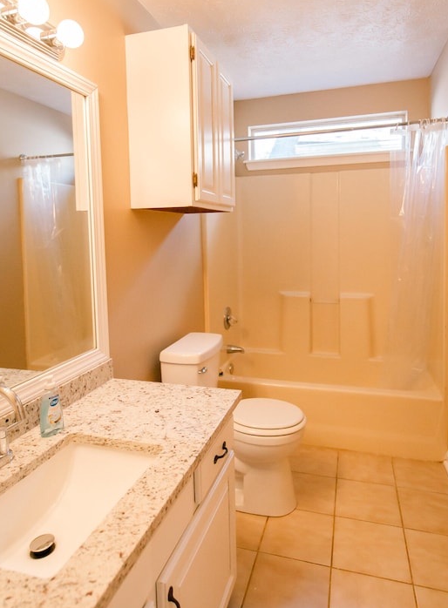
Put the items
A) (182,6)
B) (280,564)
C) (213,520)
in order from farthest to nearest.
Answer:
(182,6) → (280,564) → (213,520)

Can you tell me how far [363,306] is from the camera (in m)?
3.24

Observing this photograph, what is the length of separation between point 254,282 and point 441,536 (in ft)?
7.04

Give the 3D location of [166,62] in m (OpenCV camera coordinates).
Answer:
(-0.23, -0.95, 1.81)

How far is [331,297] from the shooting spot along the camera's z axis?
10.9 ft

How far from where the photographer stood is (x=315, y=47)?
2.52 metres

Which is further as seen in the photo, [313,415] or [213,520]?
[313,415]

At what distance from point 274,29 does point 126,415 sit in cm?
206

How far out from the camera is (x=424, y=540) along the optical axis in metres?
1.88

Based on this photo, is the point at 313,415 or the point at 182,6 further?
the point at 313,415

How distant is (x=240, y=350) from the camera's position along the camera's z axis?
301 cm

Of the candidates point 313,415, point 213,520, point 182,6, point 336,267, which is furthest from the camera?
point 336,267

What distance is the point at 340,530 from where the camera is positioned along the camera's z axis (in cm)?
197

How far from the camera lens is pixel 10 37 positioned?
1216 millimetres

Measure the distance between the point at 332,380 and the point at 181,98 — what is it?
2.28 m

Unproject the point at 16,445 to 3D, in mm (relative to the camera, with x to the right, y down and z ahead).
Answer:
(-533, 366, 1125)

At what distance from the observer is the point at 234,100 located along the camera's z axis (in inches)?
137

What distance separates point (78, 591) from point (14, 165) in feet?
3.46

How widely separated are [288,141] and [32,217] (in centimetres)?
259

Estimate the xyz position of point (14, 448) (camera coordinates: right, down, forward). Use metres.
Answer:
(-0.53, 0.37, 1.11)

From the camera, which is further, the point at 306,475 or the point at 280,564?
the point at 306,475

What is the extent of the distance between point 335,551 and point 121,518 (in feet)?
4.50

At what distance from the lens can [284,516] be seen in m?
2.08
